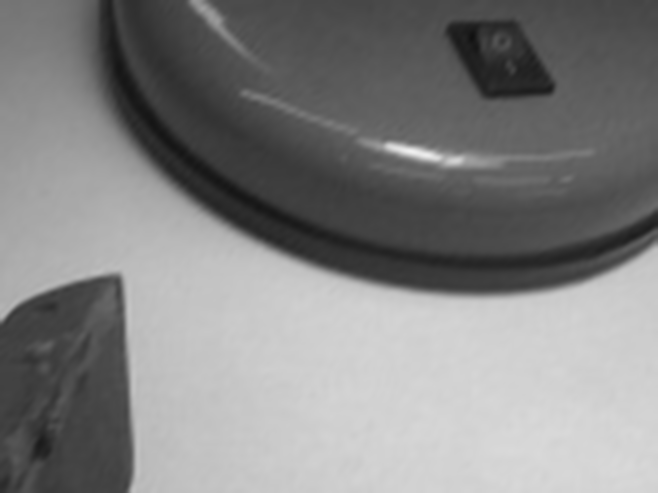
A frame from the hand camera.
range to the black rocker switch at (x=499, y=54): 19 cm
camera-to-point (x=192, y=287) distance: 17 cm
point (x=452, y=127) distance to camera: 18 cm
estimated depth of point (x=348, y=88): 18 cm
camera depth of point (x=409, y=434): 16 cm
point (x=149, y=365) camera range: 16 cm
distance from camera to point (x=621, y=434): 17 cm
